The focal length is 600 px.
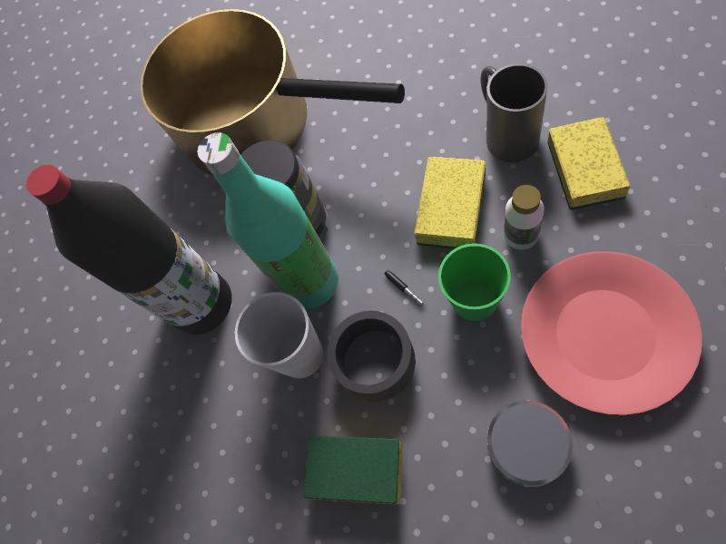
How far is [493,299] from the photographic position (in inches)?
28.11

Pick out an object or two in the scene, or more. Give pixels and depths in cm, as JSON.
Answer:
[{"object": "bottle", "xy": [132, 250], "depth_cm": 57.2}, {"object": "plate", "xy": [612, 333], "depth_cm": 67.5}, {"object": "pot", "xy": [233, 81], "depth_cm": 91.9}]

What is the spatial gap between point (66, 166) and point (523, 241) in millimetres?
686

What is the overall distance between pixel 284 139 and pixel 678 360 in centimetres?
55.4

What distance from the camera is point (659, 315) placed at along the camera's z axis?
2.194 feet

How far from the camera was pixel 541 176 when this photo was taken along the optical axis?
0.769 metres

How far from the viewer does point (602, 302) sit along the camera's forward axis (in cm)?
69.0

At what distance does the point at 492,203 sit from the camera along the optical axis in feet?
2.515

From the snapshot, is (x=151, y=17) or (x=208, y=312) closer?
(x=208, y=312)

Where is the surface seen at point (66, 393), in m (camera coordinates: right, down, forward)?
(-0.380, 0.156, 0.773)

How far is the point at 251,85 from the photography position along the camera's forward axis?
90.9 centimetres

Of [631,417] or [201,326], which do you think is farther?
[201,326]

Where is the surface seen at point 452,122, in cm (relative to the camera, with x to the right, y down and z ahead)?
(12.2, -20.4, 82.4)

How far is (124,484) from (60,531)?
9.0 cm

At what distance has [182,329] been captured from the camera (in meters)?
0.751

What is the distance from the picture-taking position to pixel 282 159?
66.8 cm

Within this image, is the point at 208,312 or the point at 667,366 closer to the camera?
the point at 667,366

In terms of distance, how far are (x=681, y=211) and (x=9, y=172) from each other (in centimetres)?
95.6
